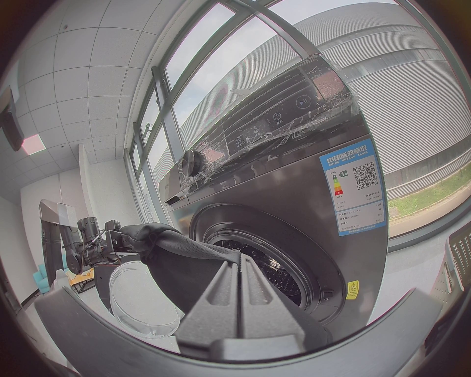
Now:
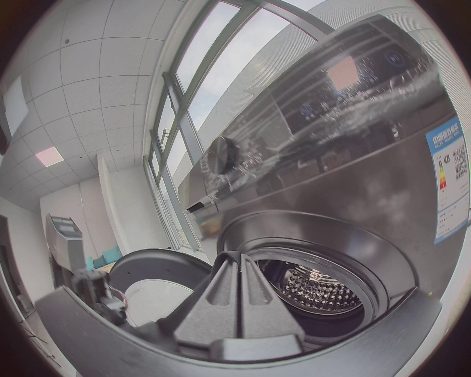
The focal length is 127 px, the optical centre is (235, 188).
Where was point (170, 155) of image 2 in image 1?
[152, 149]
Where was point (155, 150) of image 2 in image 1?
[137, 143]
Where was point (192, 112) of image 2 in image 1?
[177, 107]
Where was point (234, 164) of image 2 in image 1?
[199, 170]
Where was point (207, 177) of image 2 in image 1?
[182, 177]
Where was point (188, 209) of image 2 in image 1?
[166, 202]
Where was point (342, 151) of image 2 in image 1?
[256, 168]
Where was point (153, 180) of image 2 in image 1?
[133, 173]
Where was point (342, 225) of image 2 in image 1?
[262, 213]
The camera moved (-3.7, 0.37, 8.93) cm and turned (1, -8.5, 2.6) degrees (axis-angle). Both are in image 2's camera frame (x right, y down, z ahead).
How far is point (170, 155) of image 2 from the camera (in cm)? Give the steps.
Same point in image 1: (152, 149)
Lens distortion: too large to triangulate
Depth: about 224.2 cm
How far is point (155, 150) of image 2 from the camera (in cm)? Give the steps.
Same point in image 1: (137, 143)
Lens distortion: too large to triangulate
Depth: about 251.8 cm
